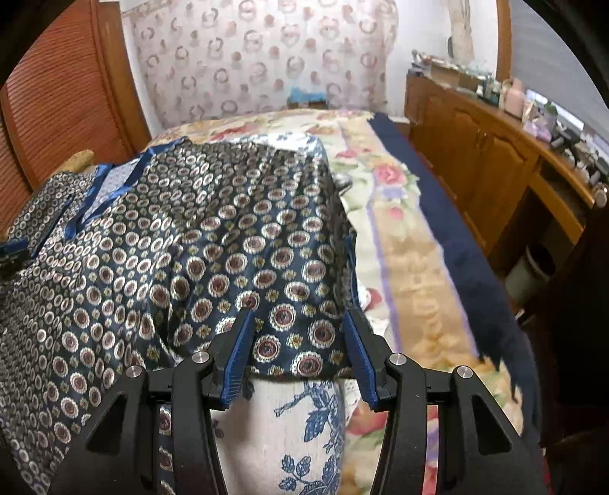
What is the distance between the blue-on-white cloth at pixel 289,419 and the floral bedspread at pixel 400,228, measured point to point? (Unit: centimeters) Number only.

53.2

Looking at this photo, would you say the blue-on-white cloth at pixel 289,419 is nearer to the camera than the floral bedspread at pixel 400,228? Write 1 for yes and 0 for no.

1

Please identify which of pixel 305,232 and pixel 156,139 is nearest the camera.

pixel 305,232

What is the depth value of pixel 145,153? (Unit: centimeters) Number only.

28.9

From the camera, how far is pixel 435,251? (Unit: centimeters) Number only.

48.1

